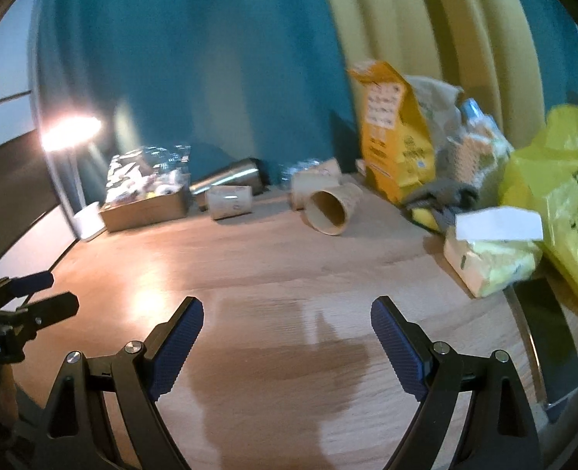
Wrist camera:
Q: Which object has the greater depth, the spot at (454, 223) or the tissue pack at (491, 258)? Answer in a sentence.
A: In terms of distance to the camera, between the spot at (454, 223) and the tissue pack at (491, 258) the larger belongs to the spot at (454, 223).
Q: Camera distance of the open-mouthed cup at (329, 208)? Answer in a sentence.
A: The depth of the open-mouthed cup at (329, 208) is 0.39 meters.
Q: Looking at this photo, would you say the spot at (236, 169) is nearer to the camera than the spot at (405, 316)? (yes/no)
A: No
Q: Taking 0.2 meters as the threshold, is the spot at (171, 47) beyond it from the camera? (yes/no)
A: Yes
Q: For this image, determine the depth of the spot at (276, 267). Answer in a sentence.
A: The picture puts the spot at (276, 267) at a depth of 0.32 meters.
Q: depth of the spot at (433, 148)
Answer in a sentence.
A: In camera coordinates, the spot at (433, 148) has a depth of 0.35 meters.
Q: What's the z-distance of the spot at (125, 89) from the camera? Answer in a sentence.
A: The spot at (125, 89) lies at roughly 0.41 meters from the camera.
